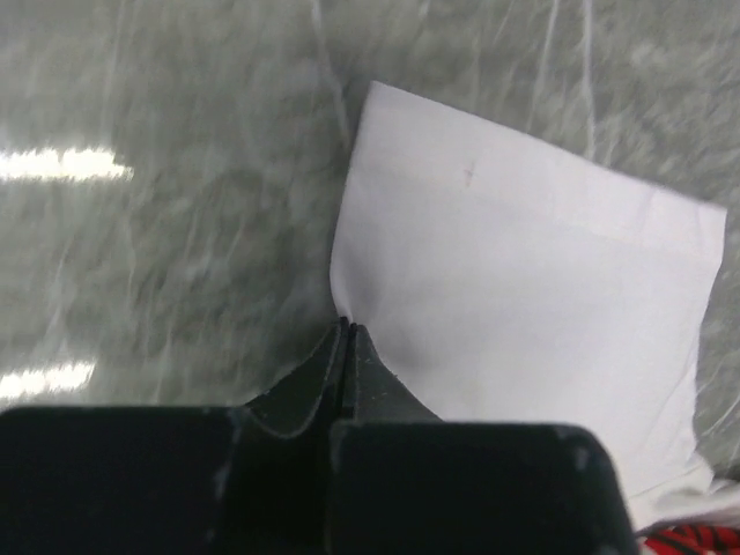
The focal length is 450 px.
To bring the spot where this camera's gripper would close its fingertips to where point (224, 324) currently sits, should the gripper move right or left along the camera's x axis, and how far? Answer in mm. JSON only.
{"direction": "left", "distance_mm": 38}

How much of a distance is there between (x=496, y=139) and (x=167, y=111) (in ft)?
0.345

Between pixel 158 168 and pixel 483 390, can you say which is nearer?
pixel 158 168

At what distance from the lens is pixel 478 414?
7.27 inches

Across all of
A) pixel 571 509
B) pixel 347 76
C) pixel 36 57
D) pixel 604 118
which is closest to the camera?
pixel 571 509

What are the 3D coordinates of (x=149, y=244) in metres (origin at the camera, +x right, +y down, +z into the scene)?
(-0.061, -0.010, 0.125)

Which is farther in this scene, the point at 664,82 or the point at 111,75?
the point at 664,82

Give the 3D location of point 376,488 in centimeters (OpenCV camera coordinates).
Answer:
(0.1, 1.4, 3.1)

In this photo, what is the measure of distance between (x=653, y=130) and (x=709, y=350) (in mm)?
130

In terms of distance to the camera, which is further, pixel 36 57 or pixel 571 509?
pixel 36 57

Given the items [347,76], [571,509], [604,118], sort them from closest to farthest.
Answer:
[571,509] → [347,76] → [604,118]

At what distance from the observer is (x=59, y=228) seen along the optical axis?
0.381 ft

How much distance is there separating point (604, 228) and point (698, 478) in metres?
0.171

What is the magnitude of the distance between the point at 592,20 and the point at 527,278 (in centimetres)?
9.5

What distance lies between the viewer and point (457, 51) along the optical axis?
0.472ft

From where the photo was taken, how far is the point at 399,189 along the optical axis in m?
0.149

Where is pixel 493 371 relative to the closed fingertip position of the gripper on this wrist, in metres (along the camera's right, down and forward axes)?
(0.056, 0.019, 0.033)

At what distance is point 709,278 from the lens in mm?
219

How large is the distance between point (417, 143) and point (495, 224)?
0.140ft

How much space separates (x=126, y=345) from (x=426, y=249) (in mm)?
98

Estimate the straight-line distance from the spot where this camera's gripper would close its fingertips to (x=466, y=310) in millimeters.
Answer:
48

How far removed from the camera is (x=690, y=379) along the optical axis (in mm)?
231

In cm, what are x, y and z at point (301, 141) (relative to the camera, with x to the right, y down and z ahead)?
(-2.0, -4.1, 13.3)

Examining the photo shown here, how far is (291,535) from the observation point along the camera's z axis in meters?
0.060

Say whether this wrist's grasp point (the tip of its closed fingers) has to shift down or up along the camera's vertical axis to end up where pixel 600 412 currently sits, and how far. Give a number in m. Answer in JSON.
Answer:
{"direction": "down", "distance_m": 0.044}

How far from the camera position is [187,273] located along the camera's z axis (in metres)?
0.131

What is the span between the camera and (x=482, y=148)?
156 millimetres
